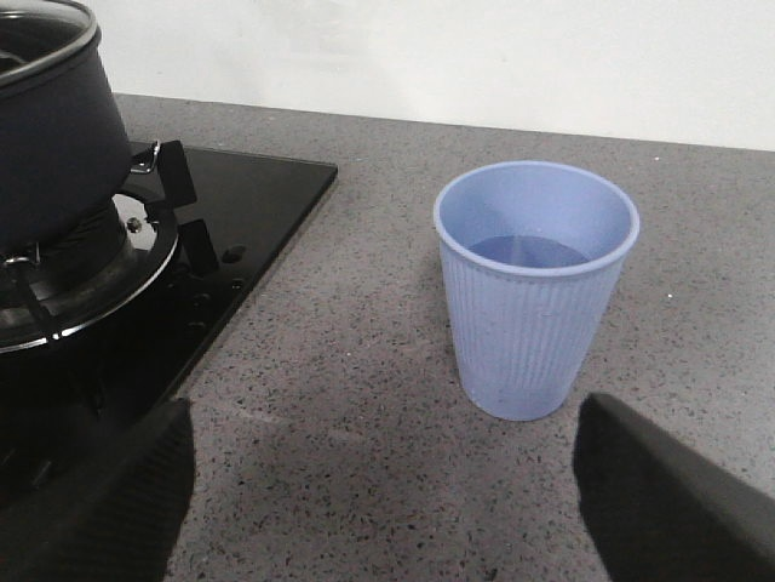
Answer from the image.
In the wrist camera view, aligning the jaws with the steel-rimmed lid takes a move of 8 in left and 3 in up.
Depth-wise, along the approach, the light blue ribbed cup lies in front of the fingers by 4 in.
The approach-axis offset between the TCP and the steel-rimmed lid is 11 in.
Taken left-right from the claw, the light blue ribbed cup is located 2 in right.
